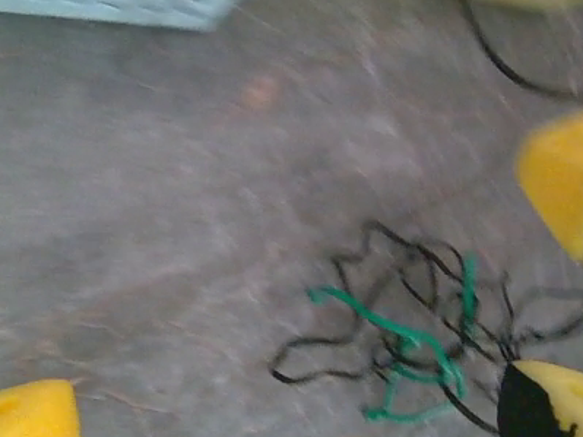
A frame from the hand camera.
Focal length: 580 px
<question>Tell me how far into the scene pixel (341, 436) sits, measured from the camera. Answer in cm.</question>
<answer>26.9 centimetres</answer>
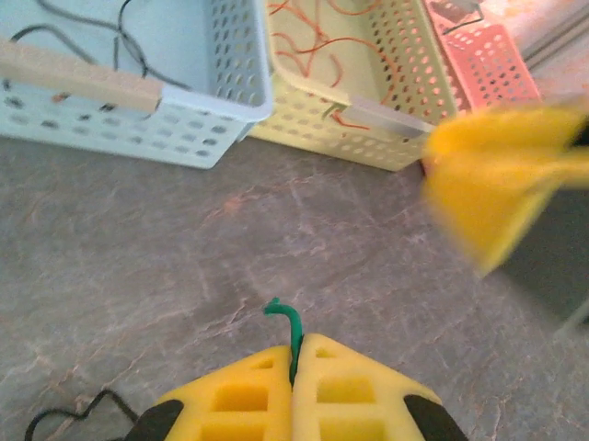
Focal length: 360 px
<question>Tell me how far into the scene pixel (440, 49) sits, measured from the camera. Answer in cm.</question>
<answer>39.7 centimetres</answer>
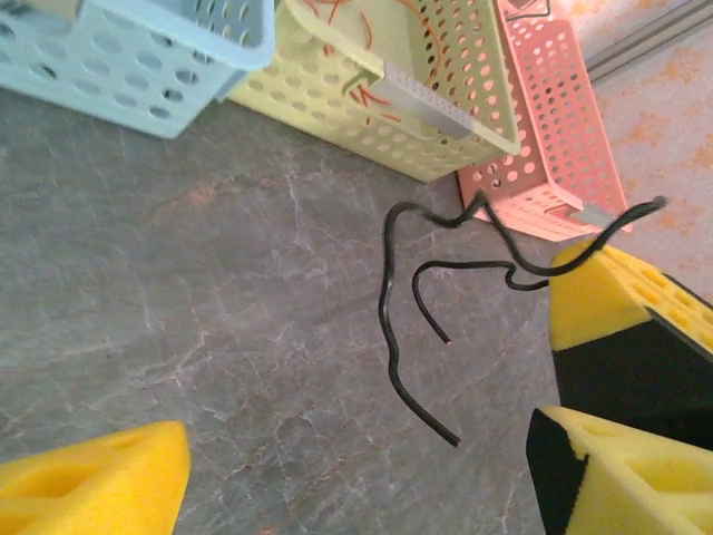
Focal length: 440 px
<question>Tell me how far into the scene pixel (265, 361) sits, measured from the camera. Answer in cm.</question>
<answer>22.7 centimetres</answer>
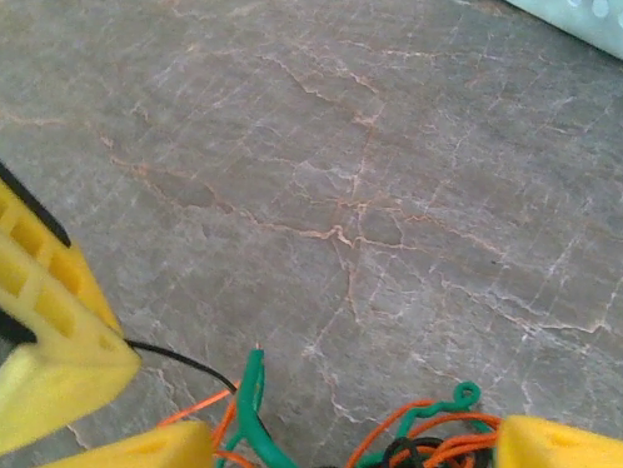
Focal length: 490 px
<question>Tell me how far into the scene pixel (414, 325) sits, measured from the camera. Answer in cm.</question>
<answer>17.3 centimetres</answer>
